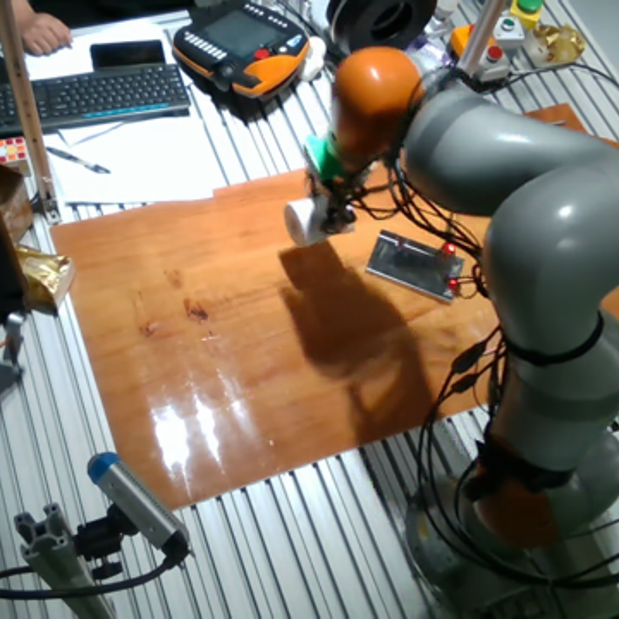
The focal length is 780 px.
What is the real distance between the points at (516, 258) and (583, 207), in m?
0.08
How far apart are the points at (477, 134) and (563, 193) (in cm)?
15.6
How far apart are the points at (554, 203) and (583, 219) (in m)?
0.03
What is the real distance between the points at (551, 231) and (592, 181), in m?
0.07
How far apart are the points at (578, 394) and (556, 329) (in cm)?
11.1
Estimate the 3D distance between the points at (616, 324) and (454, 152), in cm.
25.8
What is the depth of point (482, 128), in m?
0.88
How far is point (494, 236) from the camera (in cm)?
77.8
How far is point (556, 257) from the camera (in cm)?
73.6
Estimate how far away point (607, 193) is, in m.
0.75
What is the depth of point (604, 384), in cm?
84.8
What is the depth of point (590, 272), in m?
0.75
